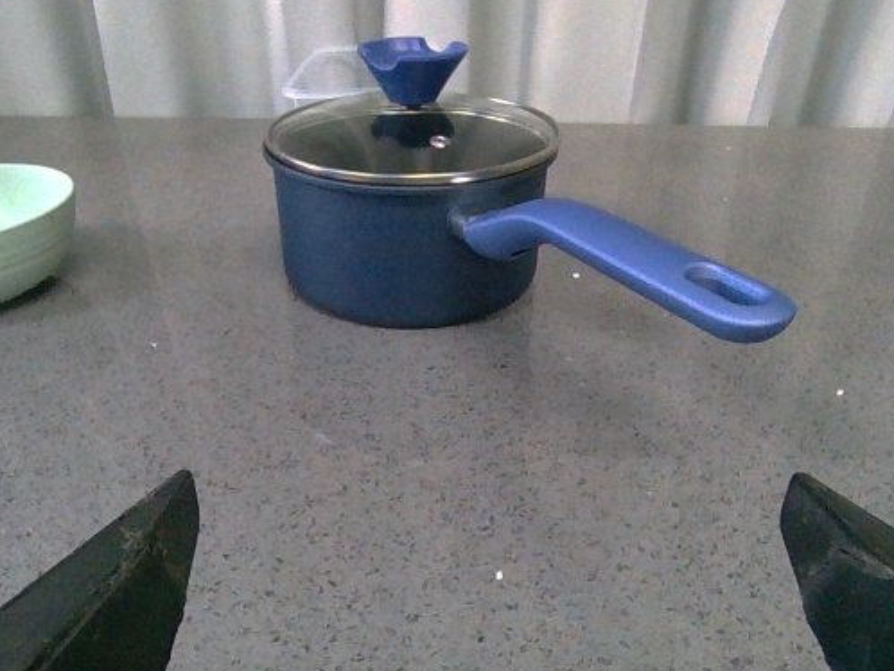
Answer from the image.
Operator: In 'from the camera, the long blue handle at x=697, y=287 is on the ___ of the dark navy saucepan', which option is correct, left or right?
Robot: Right.
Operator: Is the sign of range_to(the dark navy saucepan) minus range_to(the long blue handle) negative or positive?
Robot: Positive.
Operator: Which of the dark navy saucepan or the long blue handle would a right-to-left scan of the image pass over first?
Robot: The long blue handle.
